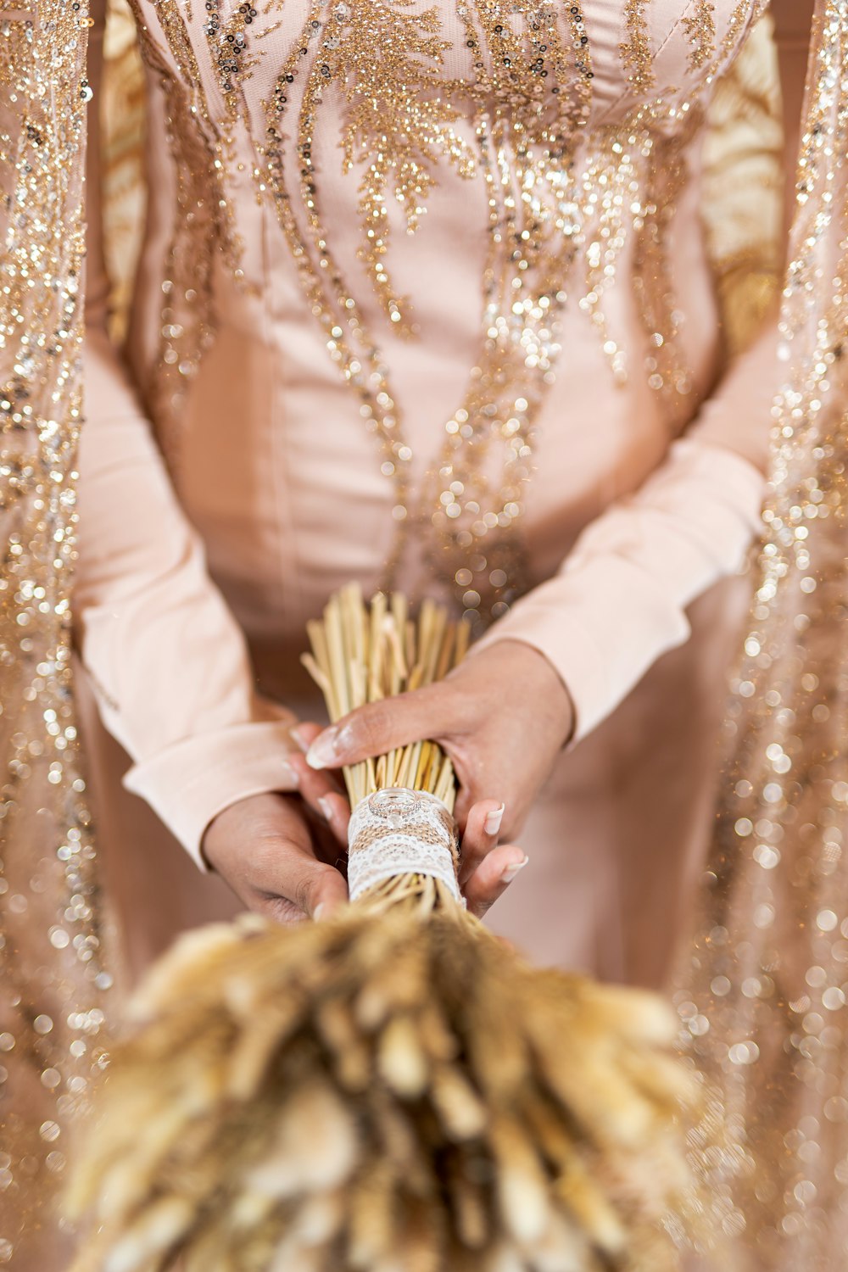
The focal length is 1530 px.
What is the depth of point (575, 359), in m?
0.901
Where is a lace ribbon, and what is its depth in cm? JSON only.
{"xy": [401, 839], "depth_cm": 66.7}
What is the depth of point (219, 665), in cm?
85.4
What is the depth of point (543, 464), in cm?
92.2
